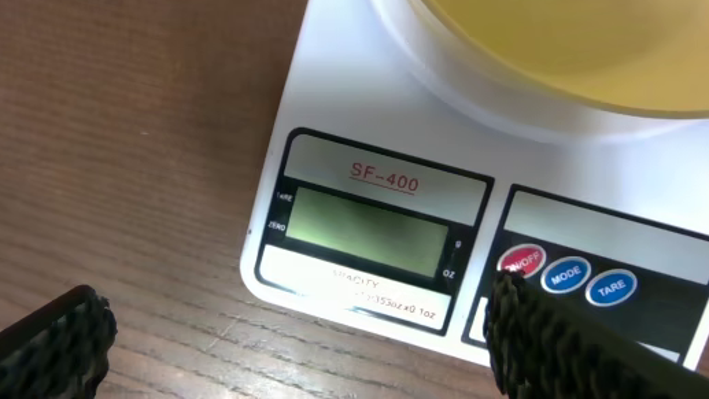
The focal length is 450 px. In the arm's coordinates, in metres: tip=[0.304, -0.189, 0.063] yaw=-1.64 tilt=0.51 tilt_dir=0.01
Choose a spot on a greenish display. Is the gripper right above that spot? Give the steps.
Greenish display: at (369, 228)
Where the gripper would land: (300, 261)
Offset right in the image ≈ 0.023 m
Offset up in the image ≈ 0.012 m
Image right, in the arm's axes = (cos(yaw), sin(yaw)) = (cos(-1.64), sin(-1.64)) = (-0.069, -0.998)
Image up, in the arm's axes = (-sin(yaw), cos(yaw)) = (0.998, -0.069)
Move = offset right · image right + offset up · image up = 0.023 · (-0.069, -0.998) + 0.012 · (0.998, -0.069) = (0.010, -0.024) m
Target = tip + move = (0.304, -0.189) + (0.010, -0.024) = (0.314, -0.213) m
Length of the move = √(0.010² + (-0.024)²) = 0.026 m
Lined up (within 0.02 m)? 0.026 ≥ 0.02, so no
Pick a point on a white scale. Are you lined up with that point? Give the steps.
White scale: at (333, 111)
Where the gripper would land: (300, 261)
Offset right in the image ≈ 0.011 m
Offset up in the image ≈ 0.051 m
Image right, in the arm's axes = (cos(yaw), sin(yaw)) = (cos(-1.64), sin(-1.64)) = (-0.069, -0.998)
Image up, in the arm's axes = (-sin(yaw), cos(yaw)) = (0.998, -0.069)
Move = offset right · image right + offset up · image up = 0.011 · (-0.069, -0.998) + 0.051 · (0.998, -0.069) = (0.050, -0.014) m
Target = tip + move = (0.304, -0.189) + (0.050, -0.014) = (0.354, -0.203) m
Length of the move = √(0.050² + (-0.014)²) = 0.052 m
Lined up (within 0.02 m)? 0.052 ≥ 0.02, so no
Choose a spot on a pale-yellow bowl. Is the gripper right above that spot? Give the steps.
Pale-yellow bowl: at (541, 0)
Where the gripper would land: (300, 261)
Offset right in the image ≈ 0.070 m
Offset up in the image ≈ 0.081 m
Image right, in the arm's axes = (cos(yaw), sin(yaw)) = (cos(-1.64), sin(-1.64)) = (-0.069, -0.998)
Image up, in the arm's axes = (-sin(yaw), cos(yaw)) = (0.998, -0.069)
Move = offset right · image right + offset up · image up = 0.070 · (-0.069, -0.998) + 0.081 · (0.998, -0.069) = (0.076, -0.075) m
Target = tip + move = (0.304, -0.189) + (0.076, -0.075) = (0.380, -0.264) m
Length of the move = √(0.076² + (-0.075)²) = 0.107 m
Lined up (within 0.02 m)? 0.107 ≥ 0.02, so no
